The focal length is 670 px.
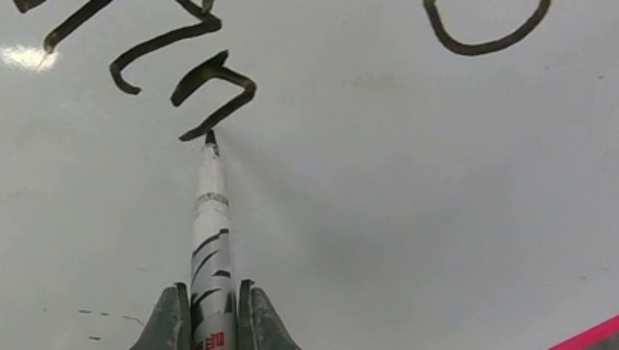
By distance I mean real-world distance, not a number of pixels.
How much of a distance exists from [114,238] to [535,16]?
0.460 feet

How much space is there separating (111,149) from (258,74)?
0.170 ft

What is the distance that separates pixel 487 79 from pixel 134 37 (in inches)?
3.73

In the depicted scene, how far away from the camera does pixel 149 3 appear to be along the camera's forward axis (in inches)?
6.88

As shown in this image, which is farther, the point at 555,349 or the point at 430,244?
the point at 555,349

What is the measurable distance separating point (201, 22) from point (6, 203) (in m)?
0.09

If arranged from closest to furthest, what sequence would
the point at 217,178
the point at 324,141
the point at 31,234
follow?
the point at 217,178
the point at 324,141
the point at 31,234

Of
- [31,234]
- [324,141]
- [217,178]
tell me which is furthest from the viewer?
[31,234]

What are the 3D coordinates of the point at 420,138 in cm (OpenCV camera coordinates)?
(3.0, -1.0, 19.3)

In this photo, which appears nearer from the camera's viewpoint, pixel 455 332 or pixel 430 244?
pixel 430 244

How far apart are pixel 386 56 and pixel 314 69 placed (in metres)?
0.02

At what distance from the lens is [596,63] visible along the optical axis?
0.594ft

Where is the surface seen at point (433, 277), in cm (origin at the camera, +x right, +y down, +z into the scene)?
(4.0, 3.3, 22.0)

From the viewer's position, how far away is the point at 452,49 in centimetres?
18.0

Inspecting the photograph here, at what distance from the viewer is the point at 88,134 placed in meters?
0.20

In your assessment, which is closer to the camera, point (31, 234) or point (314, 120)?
point (314, 120)

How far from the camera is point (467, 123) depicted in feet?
0.63

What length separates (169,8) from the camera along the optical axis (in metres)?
0.17

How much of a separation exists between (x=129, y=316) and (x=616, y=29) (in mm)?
175

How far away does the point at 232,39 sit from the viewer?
0.18 metres

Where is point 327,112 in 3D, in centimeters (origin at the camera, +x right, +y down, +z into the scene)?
(0.5, -1.7, 19.0)

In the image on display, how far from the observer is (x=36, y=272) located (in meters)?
0.22

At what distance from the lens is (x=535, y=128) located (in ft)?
0.63
